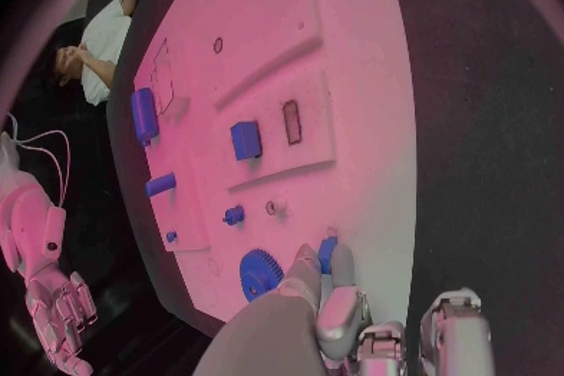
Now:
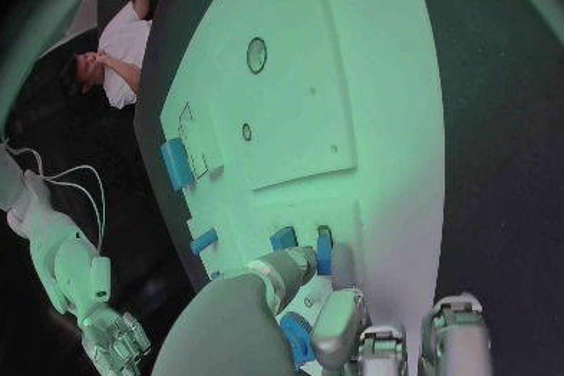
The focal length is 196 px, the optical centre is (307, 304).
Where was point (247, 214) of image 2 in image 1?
[209, 140]
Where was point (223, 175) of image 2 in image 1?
[189, 109]
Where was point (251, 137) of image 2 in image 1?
[222, 47]
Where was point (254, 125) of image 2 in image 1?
[227, 36]
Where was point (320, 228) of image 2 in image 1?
[285, 105]
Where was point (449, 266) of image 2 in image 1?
[428, 113]
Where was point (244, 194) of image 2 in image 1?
[208, 117]
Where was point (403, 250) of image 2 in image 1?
[377, 106]
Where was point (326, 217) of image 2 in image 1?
[292, 92]
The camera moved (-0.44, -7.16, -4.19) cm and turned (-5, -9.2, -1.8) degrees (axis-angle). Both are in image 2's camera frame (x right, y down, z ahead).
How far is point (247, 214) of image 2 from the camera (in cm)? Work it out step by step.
In image 1: (209, 140)
Lens distortion: too large to triangulate
Depth ≈ 20.0 cm
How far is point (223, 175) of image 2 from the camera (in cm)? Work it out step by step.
In image 1: (189, 109)
Lens distortion: too large to triangulate
Depth ≈ 19.4 cm
